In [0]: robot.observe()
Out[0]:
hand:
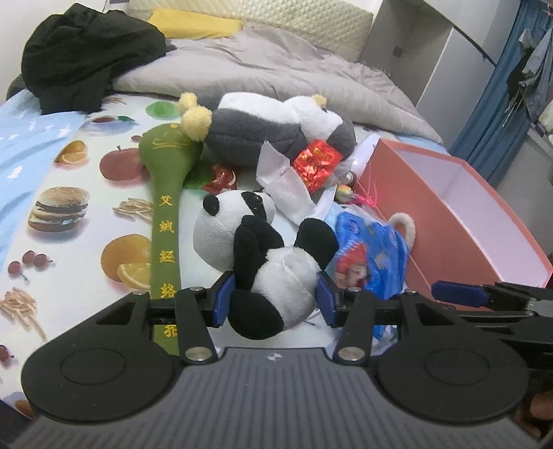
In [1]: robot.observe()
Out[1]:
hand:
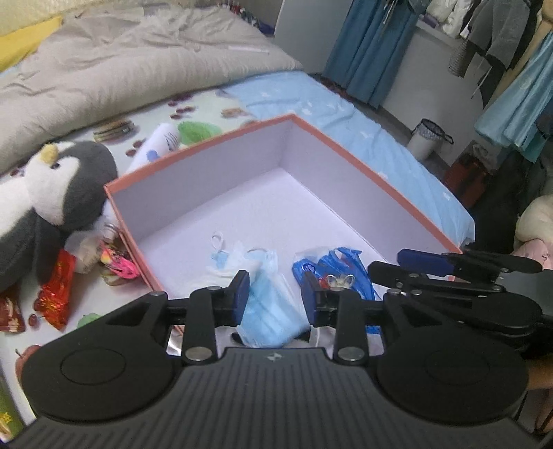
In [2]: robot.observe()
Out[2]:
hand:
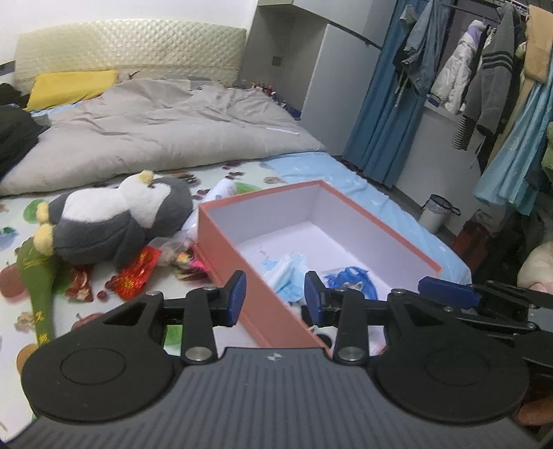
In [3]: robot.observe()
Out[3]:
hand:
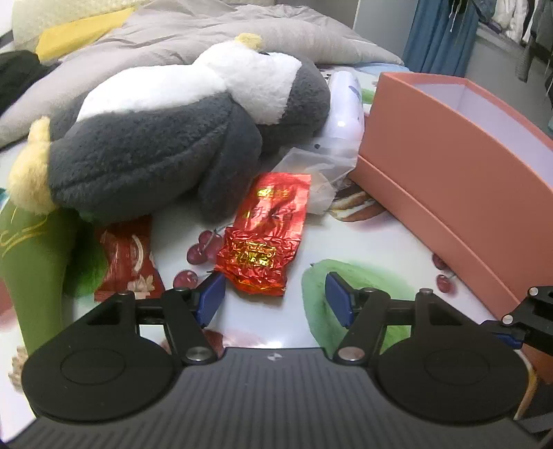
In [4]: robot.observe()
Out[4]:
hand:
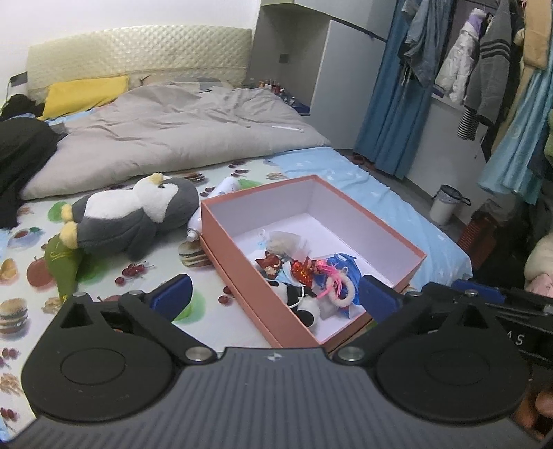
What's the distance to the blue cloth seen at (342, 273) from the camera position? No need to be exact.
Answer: 462 mm
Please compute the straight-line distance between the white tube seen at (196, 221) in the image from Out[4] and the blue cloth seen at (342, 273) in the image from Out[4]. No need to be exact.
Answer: 317 mm
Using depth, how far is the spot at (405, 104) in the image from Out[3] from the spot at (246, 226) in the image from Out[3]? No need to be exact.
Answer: 161 mm
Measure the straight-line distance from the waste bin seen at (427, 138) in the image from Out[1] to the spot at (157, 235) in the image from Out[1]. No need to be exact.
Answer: 1952 mm
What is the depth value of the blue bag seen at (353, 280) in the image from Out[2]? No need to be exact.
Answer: 431 mm
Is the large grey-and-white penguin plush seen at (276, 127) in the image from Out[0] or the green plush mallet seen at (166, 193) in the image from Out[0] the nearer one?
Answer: The green plush mallet
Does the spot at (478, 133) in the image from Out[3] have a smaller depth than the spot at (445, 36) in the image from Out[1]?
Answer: Yes
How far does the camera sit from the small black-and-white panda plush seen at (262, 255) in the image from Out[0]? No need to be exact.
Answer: 152 mm
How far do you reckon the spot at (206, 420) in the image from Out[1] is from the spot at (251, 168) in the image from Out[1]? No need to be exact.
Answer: 400 mm
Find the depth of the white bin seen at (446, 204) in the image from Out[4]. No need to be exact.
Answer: 1792 mm
